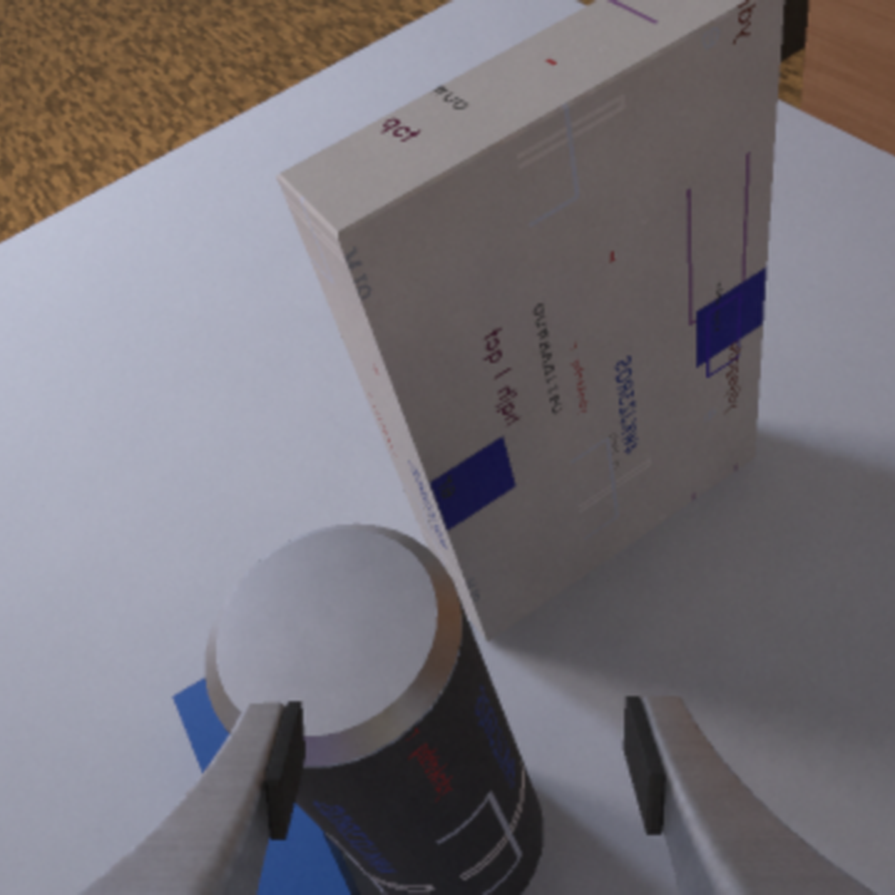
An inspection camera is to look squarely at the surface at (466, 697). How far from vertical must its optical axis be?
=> 90 deg
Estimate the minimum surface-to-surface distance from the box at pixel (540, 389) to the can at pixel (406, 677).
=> 4 cm
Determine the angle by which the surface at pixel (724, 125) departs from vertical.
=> 0 deg
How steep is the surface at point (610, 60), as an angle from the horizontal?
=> 1 deg
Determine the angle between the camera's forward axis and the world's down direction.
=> 40 deg
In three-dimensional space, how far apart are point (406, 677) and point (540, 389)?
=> 10 cm
